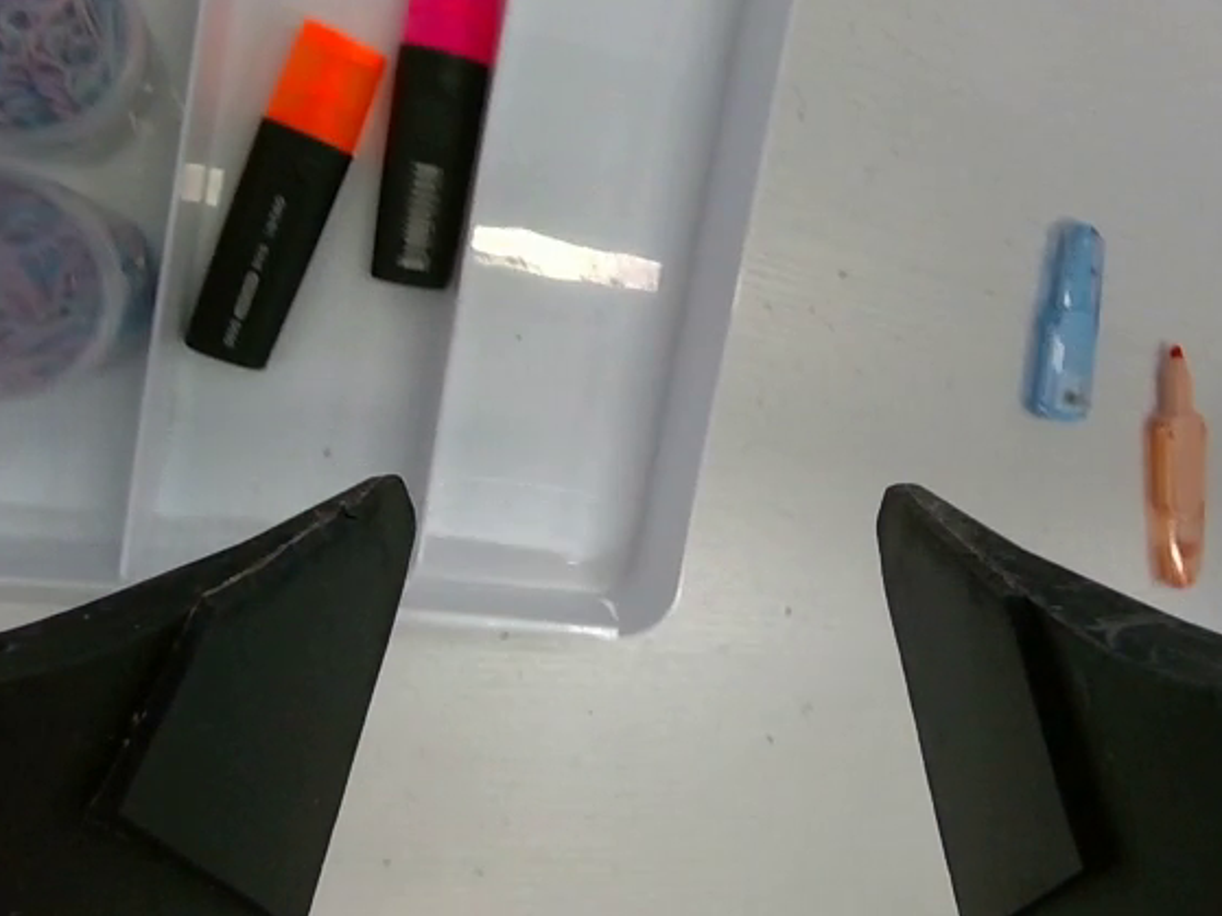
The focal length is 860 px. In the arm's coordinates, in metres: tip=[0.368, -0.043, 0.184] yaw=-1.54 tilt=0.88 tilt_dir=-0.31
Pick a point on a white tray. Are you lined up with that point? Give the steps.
White tray: at (536, 407)
Where the gripper would land if lowered vertically: (488, 421)
Gap right in the picture ≈ 0.017 m
Gap up in the picture ≈ 0.004 m
Picture right, in the arm's axes = (cos(yaw), sin(yaw)) = (cos(-1.54), sin(-1.54)) = (0.031, -1.000)
Picture up, in the arm's axes = (-sin(yaw), cos(yaw)) = (1.000, 0.031)
Move = gap right × picture right + gap up × picture up = 0.017 × (0.031, -1.000) + 0.004 × (1.000, 0.031) = (0.005, -0.017) m
Target = tip + move = (0.368, -0.043) + (0.005, -0.017) = (0.373, -0.060) m
Distance to move = √(0.005² + (-0.017)²) = 0.018 m
Lined up (within 0.02 m)? 0.018 < 0.02, so yes
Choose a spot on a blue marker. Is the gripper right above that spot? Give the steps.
Blue marker: at (1070, 318)
Where the gripper would land if lowered vertically: (488, 421)
Gap right in the picture ≈ 0.242 m
Gap up in the picture ≈ 0.039 m
Picture right, in the arm's axes = (cos(yaw), sin(yaw)) = (cos(-1.54), sin(-1.54)) = (0.031, -1.000)
Picture up, in the arm's axes = (-sin(yaw), cos(yaw)) = (1.000, 0.031)
Move = gap right × picture right + gap up × picture up = 0.242 × (0.031, -1.000) + 0.039 × (1.000, 0.031) = (0.047, -0.241) m
Target = tip + move = (0.368, -0.043) + (0.047, -0.241) = (0.415, -0.284) m
Distance to move = √(0.047² + (-0.241)²) = 0.246 m
Lined up (within 0.02 m)? 0.246 ≥ 0.02, so no
